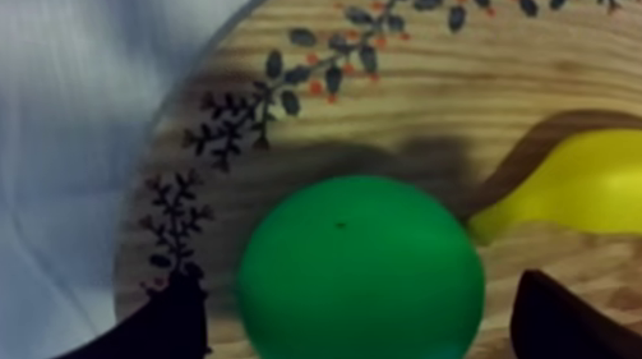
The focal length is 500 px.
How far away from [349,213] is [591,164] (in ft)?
0.27

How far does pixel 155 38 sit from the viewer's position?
0.466ft

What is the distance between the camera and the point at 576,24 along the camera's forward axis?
0.461ft

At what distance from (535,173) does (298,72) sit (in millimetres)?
82

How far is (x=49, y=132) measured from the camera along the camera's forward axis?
0.15 meters

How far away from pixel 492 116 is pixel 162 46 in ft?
0.35

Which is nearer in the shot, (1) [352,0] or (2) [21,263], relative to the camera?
(1) [352,0]

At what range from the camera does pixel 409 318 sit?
117 millimetres

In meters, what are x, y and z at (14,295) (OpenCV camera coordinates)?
(-0.127, 0.046, 0.171)

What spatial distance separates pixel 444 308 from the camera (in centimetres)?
11.8

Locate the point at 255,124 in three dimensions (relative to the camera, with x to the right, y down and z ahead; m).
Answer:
(-0.019, -0.016, 0.146)

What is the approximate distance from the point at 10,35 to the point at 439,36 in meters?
0.14

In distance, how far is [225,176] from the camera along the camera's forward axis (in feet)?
0.50

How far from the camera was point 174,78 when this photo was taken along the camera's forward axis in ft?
0.48

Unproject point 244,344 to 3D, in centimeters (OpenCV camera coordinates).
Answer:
(-3.0, 6.2, 17.9)

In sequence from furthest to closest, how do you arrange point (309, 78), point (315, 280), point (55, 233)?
point (55, 233) → point (309, 78) → point (315, 280)

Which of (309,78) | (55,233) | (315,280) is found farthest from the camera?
(55,233)

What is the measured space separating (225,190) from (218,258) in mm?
25

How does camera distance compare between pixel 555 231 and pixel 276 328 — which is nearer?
pixel 276 328

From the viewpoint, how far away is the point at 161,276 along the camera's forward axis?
16.2cm

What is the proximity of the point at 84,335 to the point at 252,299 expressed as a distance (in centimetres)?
9.8

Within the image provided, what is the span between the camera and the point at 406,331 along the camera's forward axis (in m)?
0.12
